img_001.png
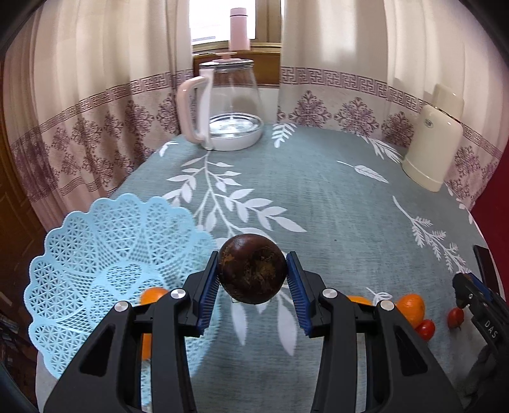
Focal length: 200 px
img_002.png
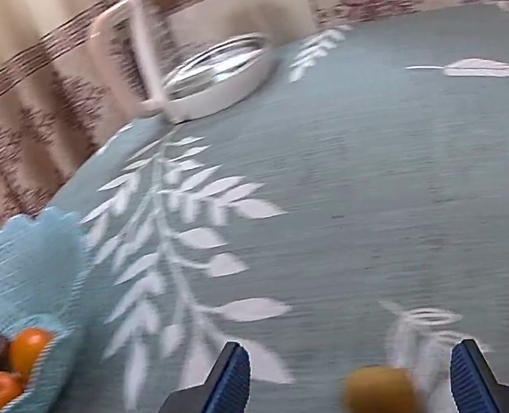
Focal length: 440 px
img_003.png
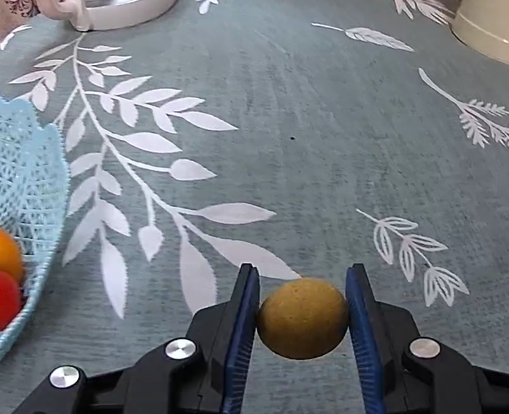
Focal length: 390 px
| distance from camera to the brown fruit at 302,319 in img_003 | 0.105 m. |
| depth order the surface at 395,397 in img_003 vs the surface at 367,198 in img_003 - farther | The surface at 367,198 in img_003. |
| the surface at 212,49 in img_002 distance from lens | 0.509 m. |
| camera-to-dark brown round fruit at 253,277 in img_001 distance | 0.100 m. |
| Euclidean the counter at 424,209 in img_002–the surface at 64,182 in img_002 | 0.852 m. |
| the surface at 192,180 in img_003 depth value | 0.236 m. |
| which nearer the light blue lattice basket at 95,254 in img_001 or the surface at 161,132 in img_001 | The light blue lattice basket at 95,254 in img_001. |
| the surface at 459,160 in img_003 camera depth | 0.253 m. |
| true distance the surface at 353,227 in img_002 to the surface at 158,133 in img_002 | 0.327 m. |
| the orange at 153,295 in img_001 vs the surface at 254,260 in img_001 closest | The surface at 254,260 in img_001. |
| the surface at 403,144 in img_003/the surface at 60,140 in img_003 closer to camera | The surface at 60,140 in img_003. |
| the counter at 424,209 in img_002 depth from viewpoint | 0.232 m. |
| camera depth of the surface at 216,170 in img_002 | 0.367 m. |
